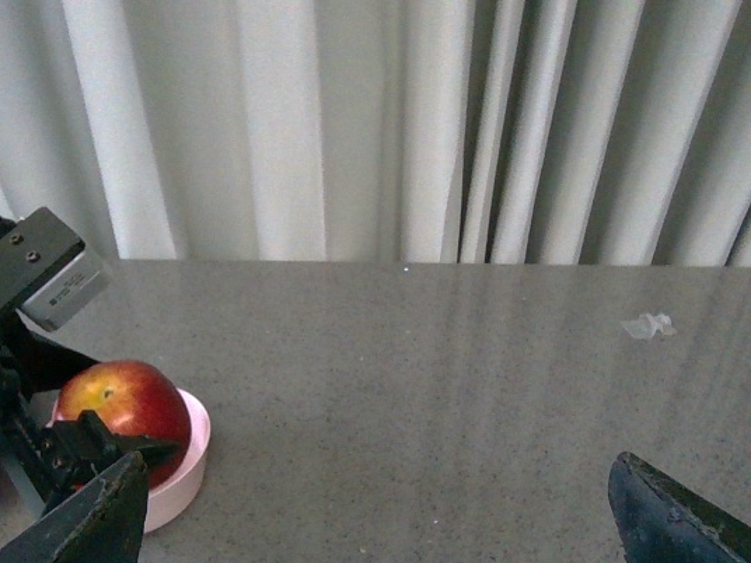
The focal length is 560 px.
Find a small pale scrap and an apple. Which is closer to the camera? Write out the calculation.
Small pale scrap: at (648, 325), depth: about 57.2 cm
Apple: at (131, 395), depth: about 30.8 cm
Comparison: 30.8 < 57.2
Answer: apple
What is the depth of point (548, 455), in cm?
41.8
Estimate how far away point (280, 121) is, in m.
0.607
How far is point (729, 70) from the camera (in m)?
0.569
